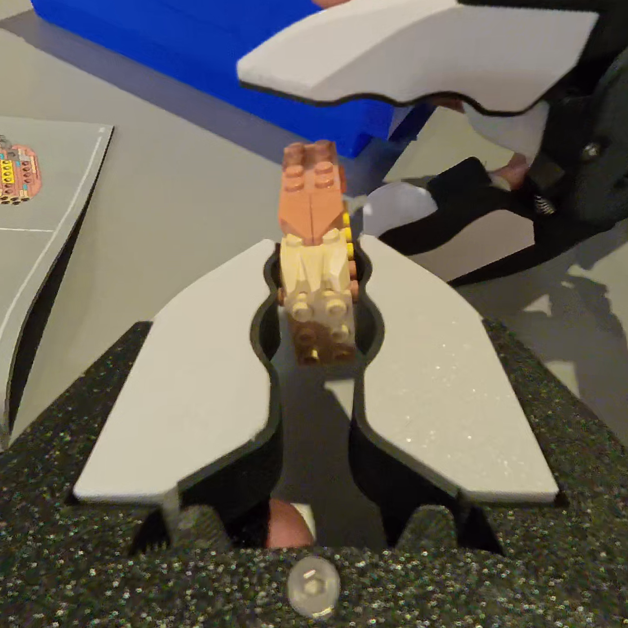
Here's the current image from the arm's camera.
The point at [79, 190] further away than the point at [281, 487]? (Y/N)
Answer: Y
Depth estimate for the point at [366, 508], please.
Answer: ~17.3cm
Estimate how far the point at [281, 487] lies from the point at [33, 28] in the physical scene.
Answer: ~36.0cm
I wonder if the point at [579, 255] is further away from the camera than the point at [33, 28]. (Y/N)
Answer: N
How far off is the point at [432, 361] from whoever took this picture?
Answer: ~8.5cm
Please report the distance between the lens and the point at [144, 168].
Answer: ~25.3cm
